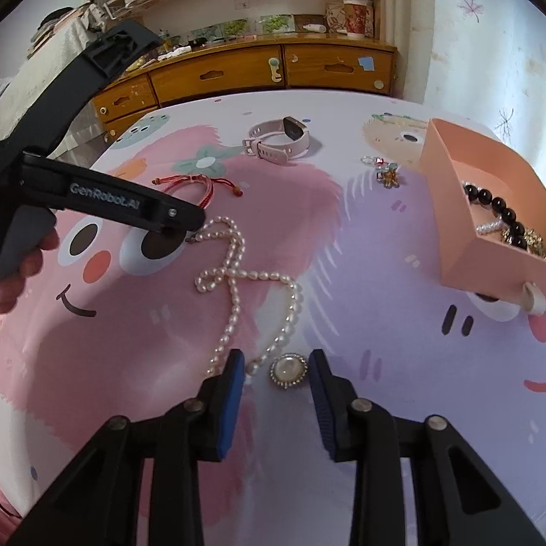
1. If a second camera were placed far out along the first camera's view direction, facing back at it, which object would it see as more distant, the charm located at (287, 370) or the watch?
The charm
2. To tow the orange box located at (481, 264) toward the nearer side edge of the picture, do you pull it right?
Yes
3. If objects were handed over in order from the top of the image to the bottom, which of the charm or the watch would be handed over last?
The charm
